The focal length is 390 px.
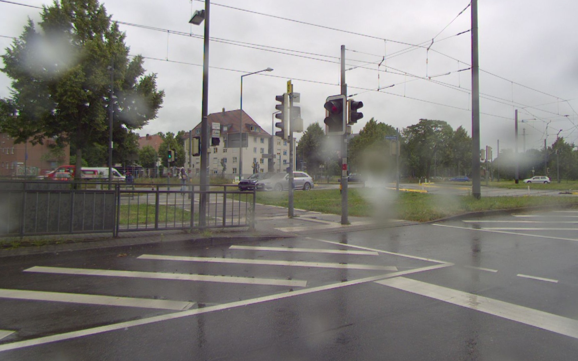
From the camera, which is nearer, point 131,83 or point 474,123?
point 474,123

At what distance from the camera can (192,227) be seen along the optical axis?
789 cm

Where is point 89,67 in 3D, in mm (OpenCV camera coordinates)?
(-13267, -7234, 25487)

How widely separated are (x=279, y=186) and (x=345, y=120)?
16.3 meters

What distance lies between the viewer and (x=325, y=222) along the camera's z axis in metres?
9.64

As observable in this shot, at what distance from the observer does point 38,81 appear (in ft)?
81.0

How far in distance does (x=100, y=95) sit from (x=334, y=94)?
909 inches

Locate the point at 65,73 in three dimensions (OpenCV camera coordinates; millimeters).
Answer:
(-13801, -6321, 23585)

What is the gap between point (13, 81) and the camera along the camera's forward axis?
84.6 ft

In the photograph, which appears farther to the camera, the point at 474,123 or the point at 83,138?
the point at 83,138

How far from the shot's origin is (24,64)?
2525 cm

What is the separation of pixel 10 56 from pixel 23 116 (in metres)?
3.85

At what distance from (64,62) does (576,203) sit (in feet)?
92.3

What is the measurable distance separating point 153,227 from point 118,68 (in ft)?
76.9

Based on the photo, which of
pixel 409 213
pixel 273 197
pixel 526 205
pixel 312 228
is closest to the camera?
pixel 312 228

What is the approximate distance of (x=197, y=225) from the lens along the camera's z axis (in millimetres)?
7900

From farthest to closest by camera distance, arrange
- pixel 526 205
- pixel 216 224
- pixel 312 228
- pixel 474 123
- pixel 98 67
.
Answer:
pixel 98 67, pixel 474 123, pixel 526 205, pixel 312 228, pixel 216 224

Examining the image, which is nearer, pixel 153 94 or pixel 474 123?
pixel 474 123

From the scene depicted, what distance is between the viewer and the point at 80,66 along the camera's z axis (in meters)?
25.3

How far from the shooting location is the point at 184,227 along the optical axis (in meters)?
7.78

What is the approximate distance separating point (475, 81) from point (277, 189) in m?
11.6

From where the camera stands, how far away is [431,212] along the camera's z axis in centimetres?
1103

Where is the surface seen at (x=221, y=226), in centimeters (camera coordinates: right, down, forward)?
(-144, 93, 837)
